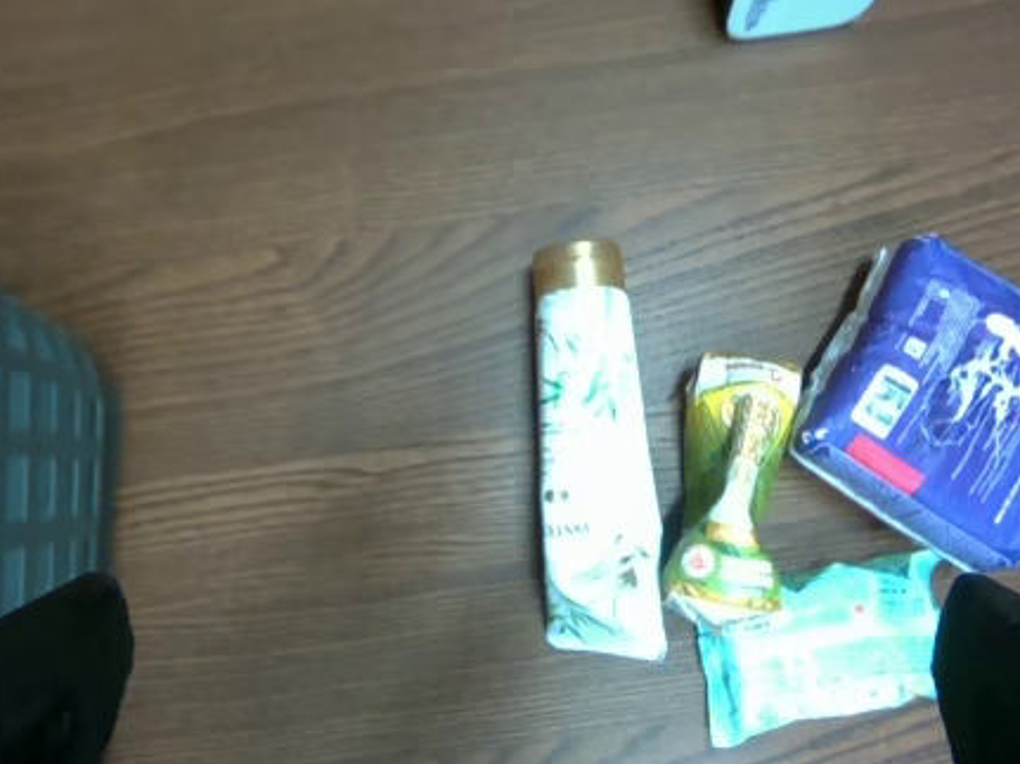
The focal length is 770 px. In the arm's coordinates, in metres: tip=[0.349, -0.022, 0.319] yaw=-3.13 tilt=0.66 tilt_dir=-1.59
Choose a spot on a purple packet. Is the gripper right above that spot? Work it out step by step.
Purple packet: pixel (964, 391)
Where the gripper would land: (499, 527)
Offset right in the image ≈ 0.225 m
Offset up in the image ≈ 0.067 m
Image right, in the arm's axes = (cos(yaw), sin(yaw)) = (cos(-3.13), sin(-3.13)) = (-1.000, -0.012)
Image up, in the arm's axes = (-sin(yaw), cos(yaw)) = (0.012, -1.000)
Move = offset right × image right + offset up × image up = 0.225 × (-1.000, -0.012) + 0.067 × (0.012, -1.000) = (-0.224, -0.070) m
New position = tip + move = (0.349, -0.022) + (-0.224, -0.070) = (0.125, -0.092) m
Distance to move = √((-0.224)² + (-0.070)²) = 0.235 m
Lined up (within 0.02 m)? 0.235 ≥ 0.02, so no
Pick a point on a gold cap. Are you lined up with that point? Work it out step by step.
Gold cap: pixel (573, 263)
Where the gripper would land: (499, 527)
Offset right in the image ≈ 0.037 m
Offset up in the image ≈ 0.136 m
Image right, in the arm's axes = (cos(yaw), sin(yaw)) = (cos(-3.13), sin(-3.13)) = (-1.000, -0.012)
Image up, in the arm's axes = (-sin(yaw), cos(yaw)) = (0.012, -1.000)
Move = offset right × image right + offset up × image up = 0.037 × (-1.000, -0.012) + 0.136 × (0.012, -1.000) = (-0.035, -0.136) m
New position = tip + move = (0.349, -0.022) + (-0.035, -0.136) = (0.314, -0.158) m
Distance to move = √((-0.035)² + (-0.136)²) = 0.140 m
Lined up (within 0.02 m)? 0.140 ≥ 0.02, so no
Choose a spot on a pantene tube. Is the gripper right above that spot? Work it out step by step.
Pantene tube: pixel (599, 516)
Where the gripper would land: (499, 527)
Offset right in the image ≈ 0.048 m
Offset up in the image ≈ 0.007 m
Image right, in the arm's axes = (cos(yaw), sin(yaw)) = (cos(-3.13), sin(-3.13)) = (-1.000, -0.012)
Image up, in the arm's axes = (-sin(yaw), cos(yaw)) = (0.012, -1.000)
Move = offset right × image right + offset up × image up = 0.048 × (-1.000, -0.012) + 0.007 × (0.012, -1.000) = (-0.048, -0.008) m
New position = tip + move = (0.349, -0.022) + (-0.048, -0.008) = (0.301, -0.030) m
Distance to move = √((-0.048)² + (-0.008)²) = 0.049 m
Lined up (within 0.02 m)? 0.049 ≥ 0.02, so no
